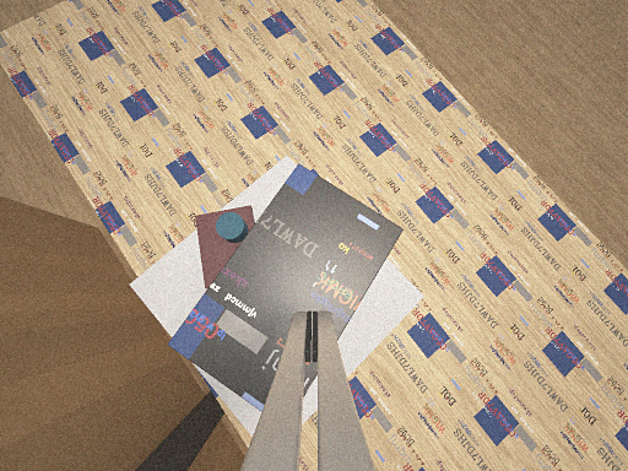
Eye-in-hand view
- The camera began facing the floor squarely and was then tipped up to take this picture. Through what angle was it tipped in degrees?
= 12
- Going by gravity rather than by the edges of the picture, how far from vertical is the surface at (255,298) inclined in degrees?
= 90
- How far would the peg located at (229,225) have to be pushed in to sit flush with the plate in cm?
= 3.4
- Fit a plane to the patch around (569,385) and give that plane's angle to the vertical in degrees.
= 90
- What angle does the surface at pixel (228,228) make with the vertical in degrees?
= 90
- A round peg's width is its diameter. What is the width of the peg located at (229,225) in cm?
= 4.1
